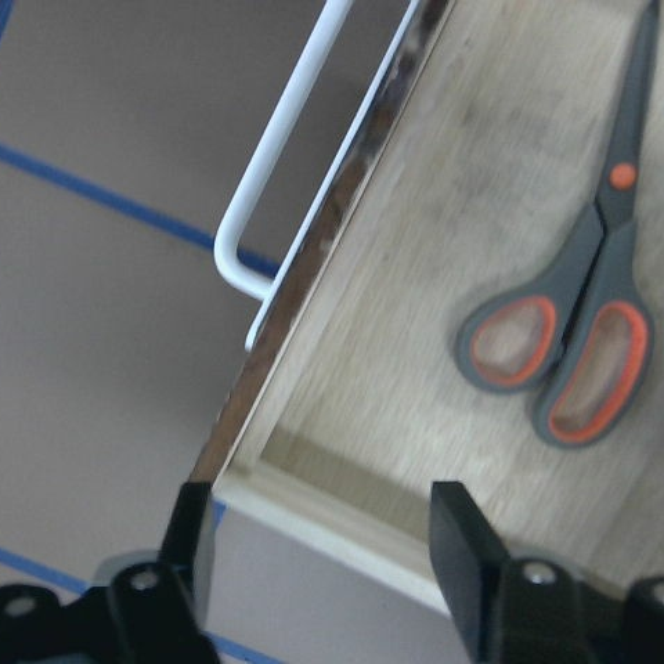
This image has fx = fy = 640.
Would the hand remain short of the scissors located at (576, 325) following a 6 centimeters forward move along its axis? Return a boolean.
true
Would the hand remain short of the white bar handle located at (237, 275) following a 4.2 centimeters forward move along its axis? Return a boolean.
true
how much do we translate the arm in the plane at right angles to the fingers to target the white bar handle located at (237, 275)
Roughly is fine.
left by 3 centimeters, then up by 7 centimeters
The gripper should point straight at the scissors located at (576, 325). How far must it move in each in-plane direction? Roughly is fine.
right by 11 centimeters, then up by 5 centimeters
